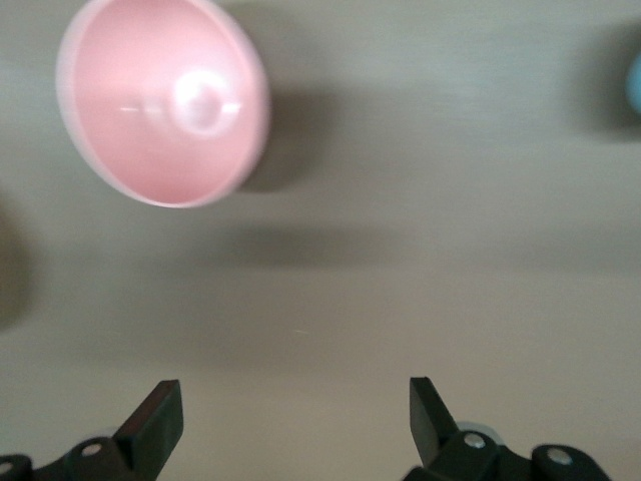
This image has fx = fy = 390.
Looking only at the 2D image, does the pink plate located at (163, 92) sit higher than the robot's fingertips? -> Yes.
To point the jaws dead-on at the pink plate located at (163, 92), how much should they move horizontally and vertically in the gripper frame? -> 110 millimetres left, then 158 millimetres up.
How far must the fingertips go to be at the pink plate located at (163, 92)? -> Approx. 246 millimetres.
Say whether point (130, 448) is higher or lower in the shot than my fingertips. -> Lower.
